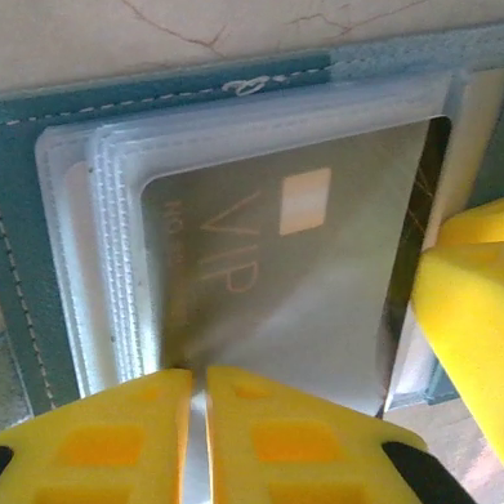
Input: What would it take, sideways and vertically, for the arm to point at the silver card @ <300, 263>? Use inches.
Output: right 1 in / up 1 in
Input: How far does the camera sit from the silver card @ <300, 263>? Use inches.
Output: 3 in
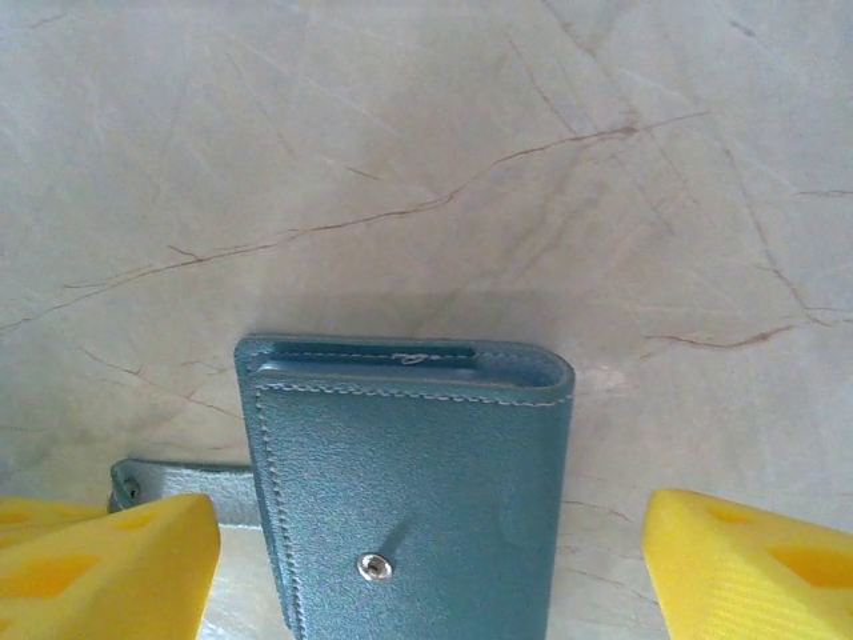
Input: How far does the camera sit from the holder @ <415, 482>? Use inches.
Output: 5 in
